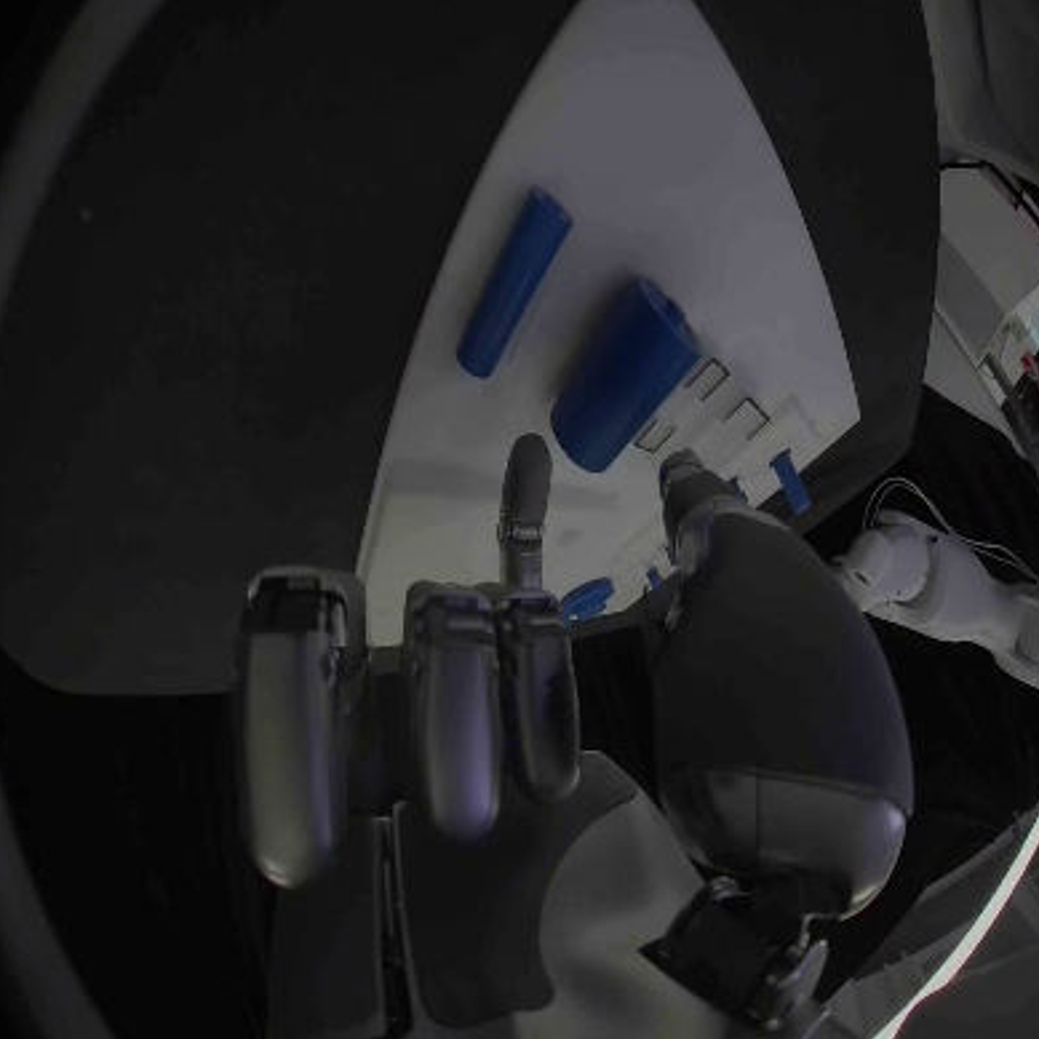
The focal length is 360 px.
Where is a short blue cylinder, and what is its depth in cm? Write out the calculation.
Position in the image: (645, 345)
Edges: (562, 445), (677, 304)
Span in the image = sqrt((677 - 562)^2 + (445 - 304)^2) = 182 px
Real span ≈ 6.1 cm
Depth = focal length * real span / span in the image = 360 * 6.1 / 182 = 12.1 cm
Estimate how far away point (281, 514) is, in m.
0.138
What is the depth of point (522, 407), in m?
0.148
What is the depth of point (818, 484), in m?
0.419
